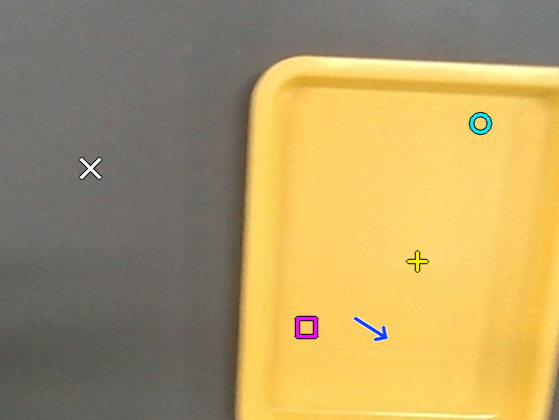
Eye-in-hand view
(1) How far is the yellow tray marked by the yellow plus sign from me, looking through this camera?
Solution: 55.5 cm.
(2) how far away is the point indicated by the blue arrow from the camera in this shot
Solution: 56.8 cm.
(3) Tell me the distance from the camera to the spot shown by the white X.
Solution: 52.3 cm.
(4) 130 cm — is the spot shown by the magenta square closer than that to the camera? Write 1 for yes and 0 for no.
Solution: 1
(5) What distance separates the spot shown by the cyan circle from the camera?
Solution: 53.5 cm.
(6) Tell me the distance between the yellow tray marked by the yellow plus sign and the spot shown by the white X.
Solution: 28.5 cm.
